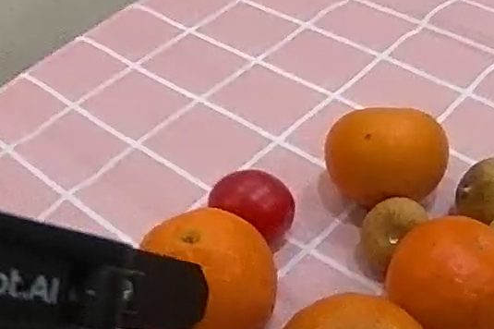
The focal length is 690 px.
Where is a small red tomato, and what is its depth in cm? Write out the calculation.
Position in the image: (254, 195)
Edge pixels: (221, 178), (292, 222)
Size in pixels = √((292 - 221)² + (222 - 178)²) = 84 px
Real size ≈ 2.9 cm
Distance from the camera = focal length · real size / size in pixels = 690 · 2.9 / 84 = 23.8 cm
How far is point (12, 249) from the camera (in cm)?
8.7
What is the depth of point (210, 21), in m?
0.343
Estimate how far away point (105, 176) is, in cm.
26.5
